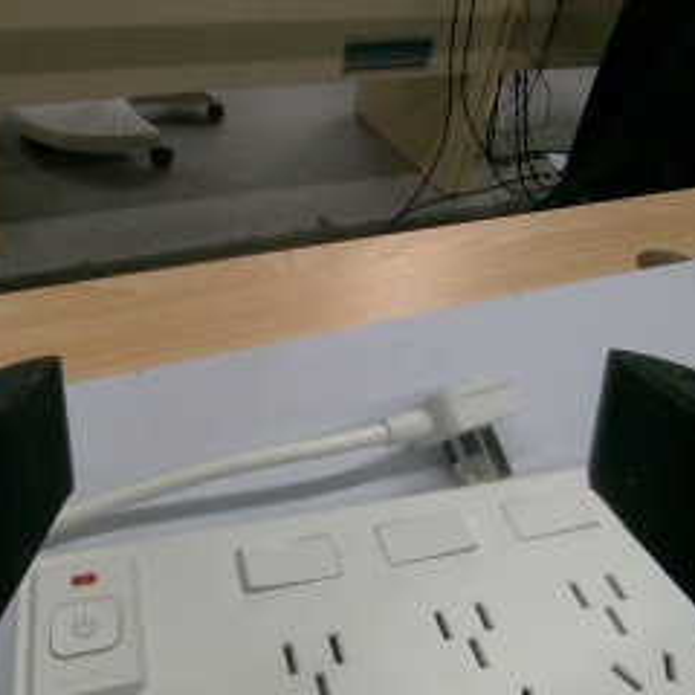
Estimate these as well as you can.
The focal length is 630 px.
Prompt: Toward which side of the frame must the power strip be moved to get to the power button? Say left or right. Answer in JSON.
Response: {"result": "left"}

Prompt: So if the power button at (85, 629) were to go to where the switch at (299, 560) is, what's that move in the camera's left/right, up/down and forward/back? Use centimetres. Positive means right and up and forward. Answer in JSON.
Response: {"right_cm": 5.8, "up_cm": 1.2, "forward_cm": 2.0}

